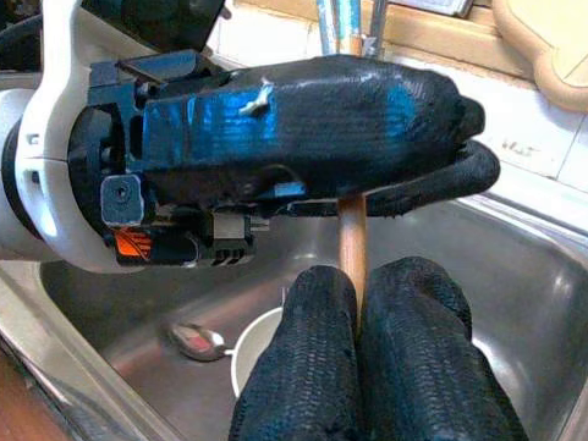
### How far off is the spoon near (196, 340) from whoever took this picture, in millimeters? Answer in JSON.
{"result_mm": 478}

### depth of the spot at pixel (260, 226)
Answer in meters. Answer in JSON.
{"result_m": 0.155}

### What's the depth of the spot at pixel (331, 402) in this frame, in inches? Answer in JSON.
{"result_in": 2.3}

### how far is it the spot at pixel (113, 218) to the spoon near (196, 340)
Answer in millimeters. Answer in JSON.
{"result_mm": 376}

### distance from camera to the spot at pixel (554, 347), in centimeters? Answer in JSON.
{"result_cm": 40.7}

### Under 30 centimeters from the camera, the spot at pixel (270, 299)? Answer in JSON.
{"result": false}

